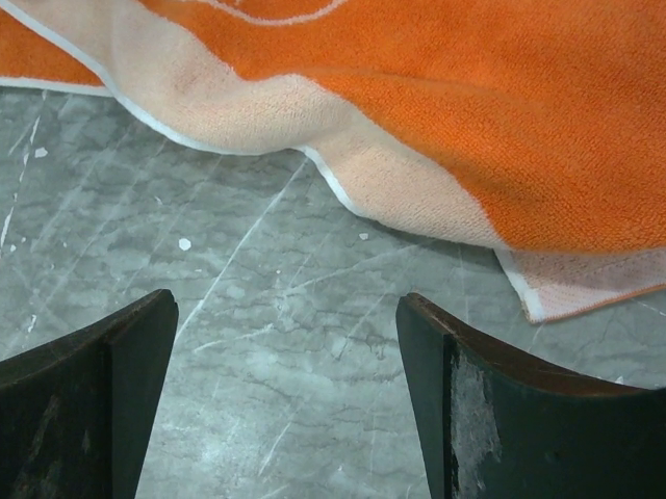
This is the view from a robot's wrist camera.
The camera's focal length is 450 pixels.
Operator: Give me the direct distance from the point at x=47, y=244 to the point at x=293, y=316.
[A] 6 inches [B] 4 inches [C] 3 inches [D] 2 inches
Robot: A
Operator: Where along the depth axis is the point at x=47, y=244, counting from the camera?
[A] 4 inches [B] 10 inches [C] 6 inches
Robot: B
Operator: So how far away from us is the point at x=546, y=182 in this picture?
[A] 7 inches [B] 4 inches
Robot: A
Operator: Estimate, in the real 3D scene, the distance from the point at x=40, y=236 to the point at x=476, y=396.
[A] 10 inches [B] 22 inches
Robot: A
Operator: how far the point at x=546, y=182 from the point at x=386, y=194
[A] 6 inches [B] 3 inches
Robot: B
Operator: Distance of the point at x=293, y=316 from the lens?
[A] 13 inches [B] 9 inches
Robot: B
Operator: is the point at x=40, y=236 more distant from the lens than the point at x=476, y=396
[A] Yes [B] No
Robot: A
Operator: Depth to the point at x=386, y=194, please.
[A] 13 inches [B] 6 inches [C] 4 inches [D] 8 inches
Robot: D
